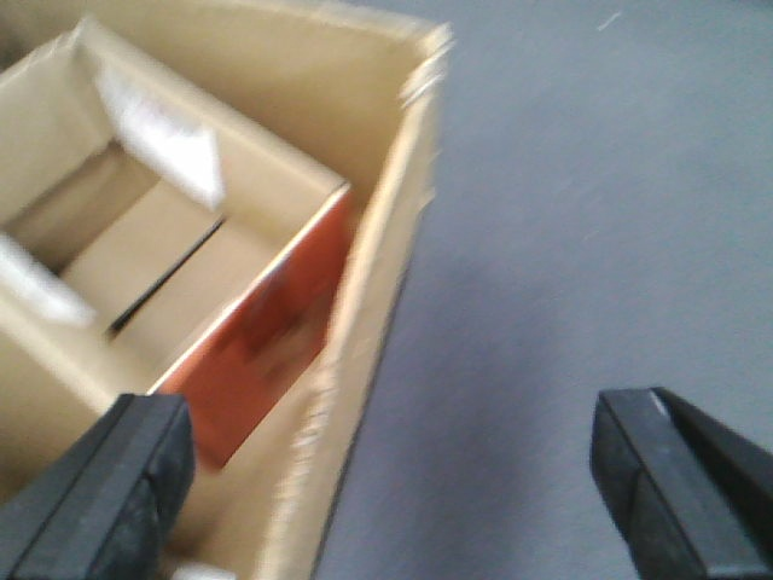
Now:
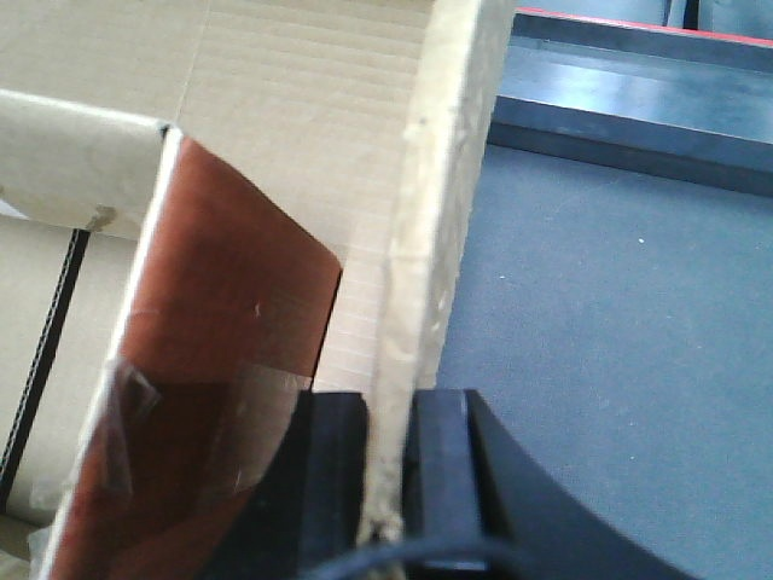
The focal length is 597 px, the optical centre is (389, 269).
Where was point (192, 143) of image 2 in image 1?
moved
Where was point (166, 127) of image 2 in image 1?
moved
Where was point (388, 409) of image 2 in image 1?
moved
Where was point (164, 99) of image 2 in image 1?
out of view
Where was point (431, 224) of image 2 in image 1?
moved
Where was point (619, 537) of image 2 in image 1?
on the gripper
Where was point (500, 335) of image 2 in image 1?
[463, 121]
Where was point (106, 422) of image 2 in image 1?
moved
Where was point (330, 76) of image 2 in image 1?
out of view
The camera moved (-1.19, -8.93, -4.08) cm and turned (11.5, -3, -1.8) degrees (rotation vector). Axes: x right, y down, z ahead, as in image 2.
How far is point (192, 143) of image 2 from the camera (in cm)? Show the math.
Same point in image 1: it moved, so can't triangulate
Depth by eye: about 12.4 cm
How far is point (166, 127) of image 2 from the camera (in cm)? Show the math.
Same point in image 1: it moved, so can't triangulate
Depth by eye: about 12.5 cm
